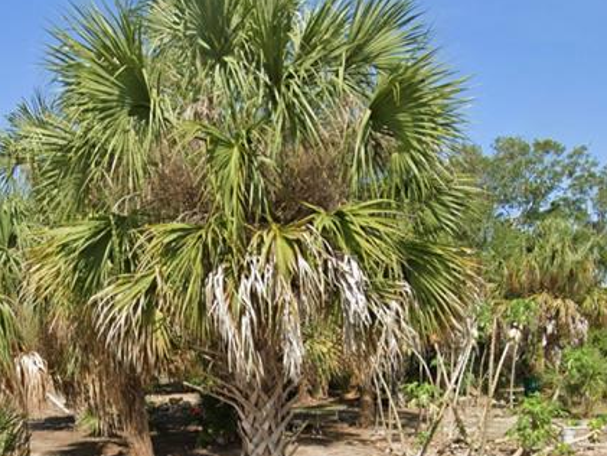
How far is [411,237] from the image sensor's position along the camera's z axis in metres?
5.67

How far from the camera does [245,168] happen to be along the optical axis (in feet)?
16.7

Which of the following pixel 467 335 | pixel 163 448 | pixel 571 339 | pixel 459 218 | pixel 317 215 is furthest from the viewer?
pixel 571 339

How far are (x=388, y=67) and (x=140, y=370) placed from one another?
3.61 metres

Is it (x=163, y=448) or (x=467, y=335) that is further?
(x=163, y=448)

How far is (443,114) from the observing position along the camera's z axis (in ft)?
19.4

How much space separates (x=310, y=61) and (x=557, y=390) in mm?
14877

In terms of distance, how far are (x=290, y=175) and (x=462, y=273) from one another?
1.78m

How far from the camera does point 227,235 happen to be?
4987mm

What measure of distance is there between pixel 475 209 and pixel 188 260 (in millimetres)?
3119

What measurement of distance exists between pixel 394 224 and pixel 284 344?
136 centimetres

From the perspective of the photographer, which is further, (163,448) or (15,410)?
(163,448)

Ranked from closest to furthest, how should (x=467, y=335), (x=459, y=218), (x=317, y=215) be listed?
(x=317, y=215) → (x=459, y=218) → (x=467, y=335)

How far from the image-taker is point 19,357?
24.4 ft

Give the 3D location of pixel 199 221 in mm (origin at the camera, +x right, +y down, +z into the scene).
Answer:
(-933, -44, 5491)

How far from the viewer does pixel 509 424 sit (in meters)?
15.9

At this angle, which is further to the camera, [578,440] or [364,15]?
[578,440]

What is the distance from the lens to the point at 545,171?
45217 mm

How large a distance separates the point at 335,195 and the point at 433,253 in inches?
39.3

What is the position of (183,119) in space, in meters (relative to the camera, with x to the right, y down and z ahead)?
(-1.05, -0.91, 5.44)

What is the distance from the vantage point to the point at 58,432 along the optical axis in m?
14.2

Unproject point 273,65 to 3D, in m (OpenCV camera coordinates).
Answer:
(-0.29, -1.30, 5.39)

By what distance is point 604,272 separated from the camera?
2694 centimetres
